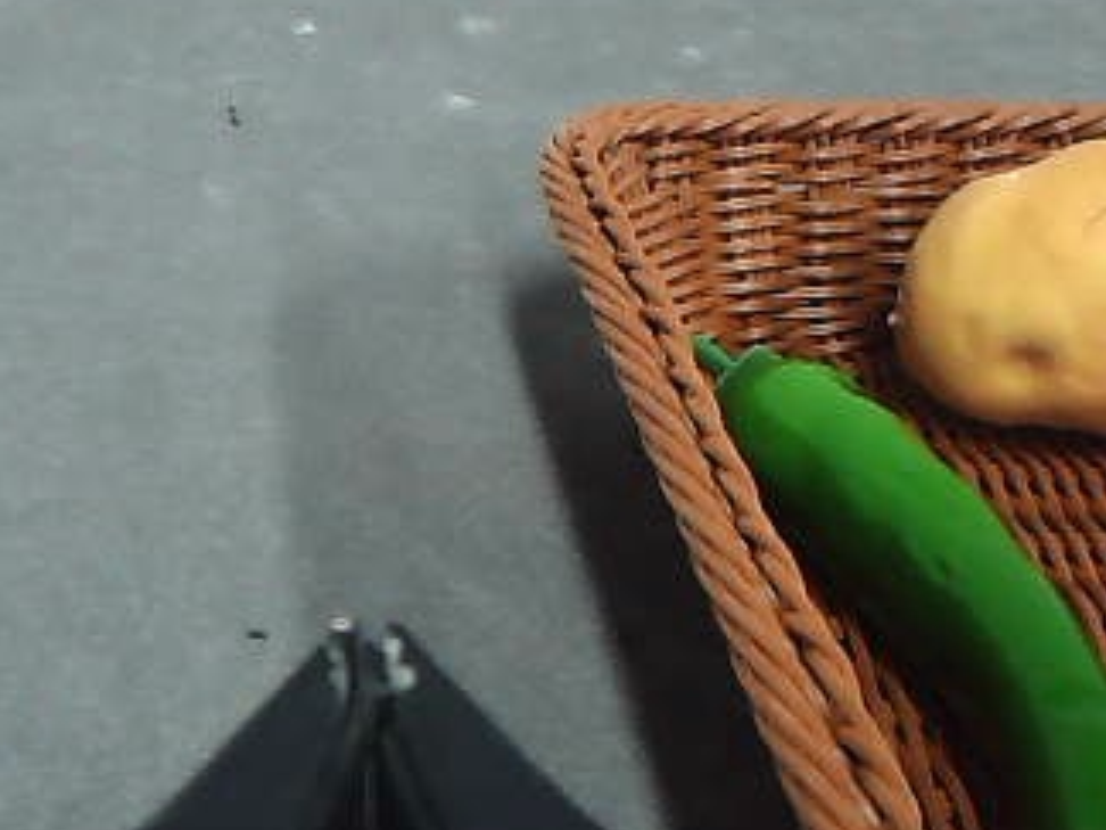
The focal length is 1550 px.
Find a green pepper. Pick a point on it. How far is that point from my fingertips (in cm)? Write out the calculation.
Where the fingertips would meet: at (383, 736), depth ≈ 12.3 cm
Green pepper: at (916, 551), depth ≈ 27.3 cm
Forward = object depth − fingertip depth = 27.3 − 12.3 = 15.0 cm
Right of the fingertips ≈ 9.5 cm
Down from the fingertips ≈ 0.3 cm
Total distance = √(forward² + right² + down²) = √(15.0² + 9.5² + 0.3²) = 17.8 cm
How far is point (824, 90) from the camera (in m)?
0.55
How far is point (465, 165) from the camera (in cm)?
48.3
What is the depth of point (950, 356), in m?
0.33
